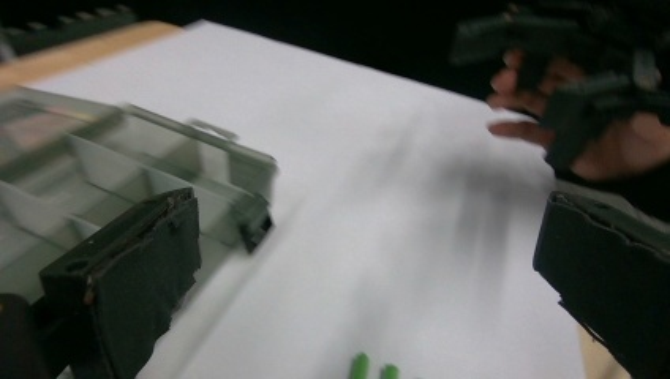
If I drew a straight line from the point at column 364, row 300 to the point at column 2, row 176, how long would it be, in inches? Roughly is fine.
Measured in 3D, the distance from the point at column 364, row 300 to the point at column 2, row 176 is 9 inches.

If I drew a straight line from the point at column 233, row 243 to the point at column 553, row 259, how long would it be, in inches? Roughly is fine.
Measured in 3D, the distance from the point at column 233, row 243 to the point at column 553, row 259 is 7 inches.

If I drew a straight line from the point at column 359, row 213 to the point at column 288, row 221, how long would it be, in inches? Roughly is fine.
Measured in 3D, the distance from the point at column 359, row 213 to the point at column 288, row 221 is 2 inches.

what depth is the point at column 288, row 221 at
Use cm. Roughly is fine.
The point at column 288, row 221 has a depth from the camera of 24 centimetres.

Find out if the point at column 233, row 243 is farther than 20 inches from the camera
no

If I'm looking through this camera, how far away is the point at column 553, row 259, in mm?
The point at column 553, row 259 appears at a camera distance of 81 millimetres.

